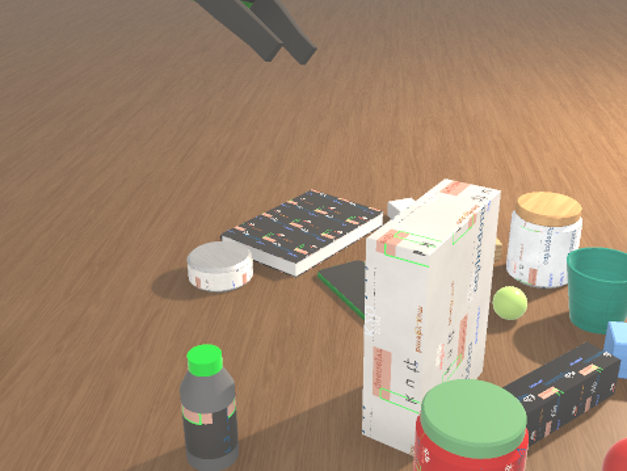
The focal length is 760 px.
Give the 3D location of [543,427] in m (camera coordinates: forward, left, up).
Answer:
(0.717, -0.216, -0.180)

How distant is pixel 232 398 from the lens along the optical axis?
2.211 ft

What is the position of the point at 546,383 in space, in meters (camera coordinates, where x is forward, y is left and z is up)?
(0.730, -0.222, -0.142)

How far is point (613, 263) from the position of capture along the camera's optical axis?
35.77 inches

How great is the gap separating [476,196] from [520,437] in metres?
0.24

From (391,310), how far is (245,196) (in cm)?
64.2

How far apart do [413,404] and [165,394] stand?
10.52 inches

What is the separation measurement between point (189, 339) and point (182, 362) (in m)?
0.05

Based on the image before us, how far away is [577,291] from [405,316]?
31.6 cm

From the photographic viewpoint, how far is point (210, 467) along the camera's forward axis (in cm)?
68.7

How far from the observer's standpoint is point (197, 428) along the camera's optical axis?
0.67m

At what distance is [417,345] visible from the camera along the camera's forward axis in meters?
0.65

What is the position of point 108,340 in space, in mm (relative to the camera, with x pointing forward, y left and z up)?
(880, 238, -122)

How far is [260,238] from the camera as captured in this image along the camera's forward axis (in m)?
1.06

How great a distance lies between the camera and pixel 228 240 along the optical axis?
1.07 metres

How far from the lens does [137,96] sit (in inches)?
71.09

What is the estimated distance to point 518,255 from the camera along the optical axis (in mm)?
971
